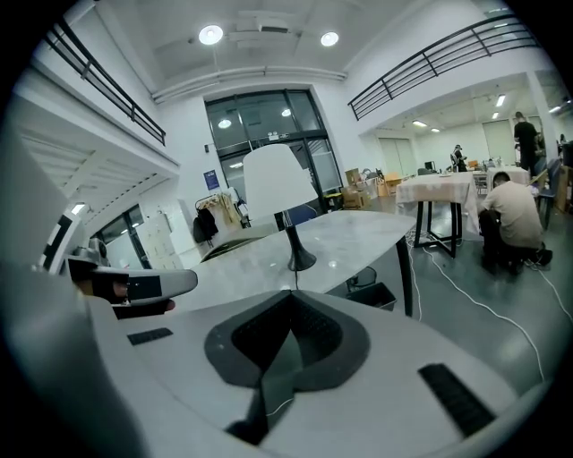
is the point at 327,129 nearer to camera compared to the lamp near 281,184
no
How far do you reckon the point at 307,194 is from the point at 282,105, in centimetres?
503.6 cm
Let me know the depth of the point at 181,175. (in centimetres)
274.4 cm
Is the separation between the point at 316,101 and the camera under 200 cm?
no
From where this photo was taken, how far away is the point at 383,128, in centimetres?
342.8 cm
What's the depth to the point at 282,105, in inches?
140.2 in
